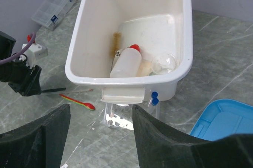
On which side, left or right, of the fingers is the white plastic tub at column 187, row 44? Right.
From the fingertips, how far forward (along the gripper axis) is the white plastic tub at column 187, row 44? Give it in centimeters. 13 centimeters.
